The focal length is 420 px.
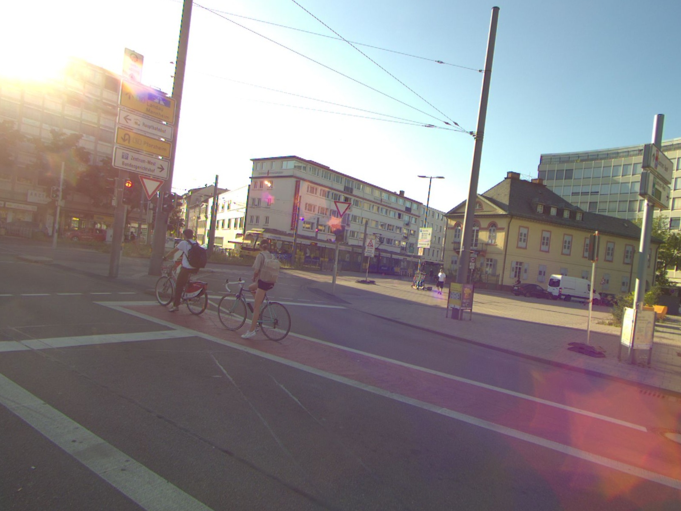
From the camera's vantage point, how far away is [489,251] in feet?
167

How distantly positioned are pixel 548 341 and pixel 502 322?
3.92m

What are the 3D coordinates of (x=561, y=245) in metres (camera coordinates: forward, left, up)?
(51.71, -28.03, 1.27)

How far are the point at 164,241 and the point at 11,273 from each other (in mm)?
5487

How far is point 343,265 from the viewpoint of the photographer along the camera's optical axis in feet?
172

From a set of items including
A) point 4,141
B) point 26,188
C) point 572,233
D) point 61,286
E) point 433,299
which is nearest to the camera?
point 61,286

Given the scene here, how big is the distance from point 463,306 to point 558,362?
5.73 metres

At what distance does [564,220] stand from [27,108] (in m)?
62.9

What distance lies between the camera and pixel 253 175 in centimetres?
7232

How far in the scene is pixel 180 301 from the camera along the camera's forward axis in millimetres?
9293

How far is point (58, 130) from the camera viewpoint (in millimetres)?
49290

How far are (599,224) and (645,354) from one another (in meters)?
51.6

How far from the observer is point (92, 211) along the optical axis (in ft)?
172

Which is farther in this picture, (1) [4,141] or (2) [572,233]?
(2) [572,233]

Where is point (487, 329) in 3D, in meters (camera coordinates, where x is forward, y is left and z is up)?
(12.76, -4.59, -2.23)

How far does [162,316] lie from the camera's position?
8664 mm

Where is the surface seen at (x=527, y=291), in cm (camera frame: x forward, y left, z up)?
(4047, -1851, -343)

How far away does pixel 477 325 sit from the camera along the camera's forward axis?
1361 cm

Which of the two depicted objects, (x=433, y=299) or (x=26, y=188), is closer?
(x=433, y=299)

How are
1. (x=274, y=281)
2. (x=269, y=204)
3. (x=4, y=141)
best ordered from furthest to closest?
1. (x=269, y=204)
2. (x=4, y=141)
3. (x=274, y=281)

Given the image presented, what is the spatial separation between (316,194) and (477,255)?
29682 millimetres

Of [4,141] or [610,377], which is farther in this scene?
[4,141]

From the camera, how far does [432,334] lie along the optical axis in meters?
11.3
